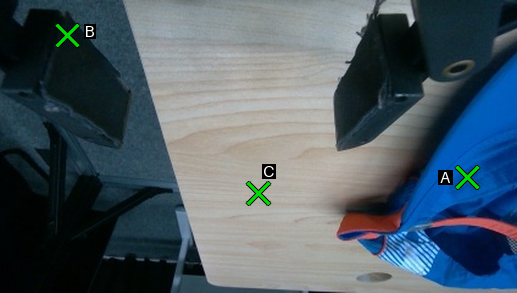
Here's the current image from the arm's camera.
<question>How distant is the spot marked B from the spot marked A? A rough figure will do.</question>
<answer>0.23m.</answer>
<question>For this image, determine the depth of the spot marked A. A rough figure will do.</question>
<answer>0.18m.</answer>
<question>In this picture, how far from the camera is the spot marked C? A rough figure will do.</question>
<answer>0.23m.</answer>
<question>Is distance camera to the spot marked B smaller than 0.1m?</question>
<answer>Yes.</answer>
